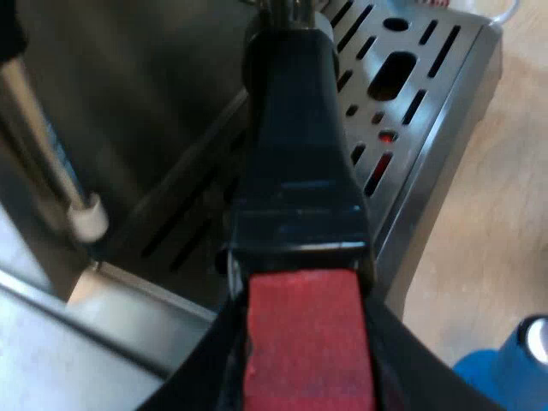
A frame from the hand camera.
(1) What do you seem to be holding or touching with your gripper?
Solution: You seem to be touching or holding a black handle-like part near the metal machine.
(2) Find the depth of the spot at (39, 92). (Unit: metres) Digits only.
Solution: 0.18
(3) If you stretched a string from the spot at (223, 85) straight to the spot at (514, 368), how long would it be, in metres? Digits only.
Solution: 0.20
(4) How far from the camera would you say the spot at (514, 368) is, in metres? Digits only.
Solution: 0.20
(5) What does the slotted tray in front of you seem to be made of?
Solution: Shiny metal, likely stainless steel
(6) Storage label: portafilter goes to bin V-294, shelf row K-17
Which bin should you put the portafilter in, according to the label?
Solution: Bin V-294
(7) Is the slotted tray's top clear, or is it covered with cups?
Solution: The visible part of the tray's top is clear of cups.
